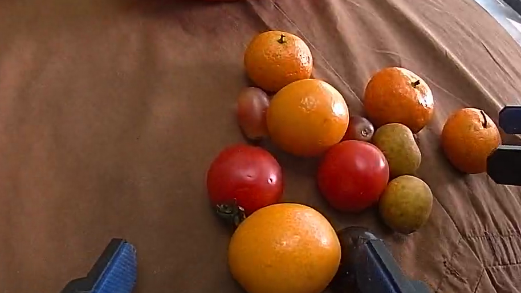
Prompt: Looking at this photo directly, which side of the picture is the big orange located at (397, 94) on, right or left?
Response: right

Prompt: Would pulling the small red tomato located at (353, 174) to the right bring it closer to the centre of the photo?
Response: no

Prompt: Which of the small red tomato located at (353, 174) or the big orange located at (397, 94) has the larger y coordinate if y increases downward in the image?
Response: the small red tomato

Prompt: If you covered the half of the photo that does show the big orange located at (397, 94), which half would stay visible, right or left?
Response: left

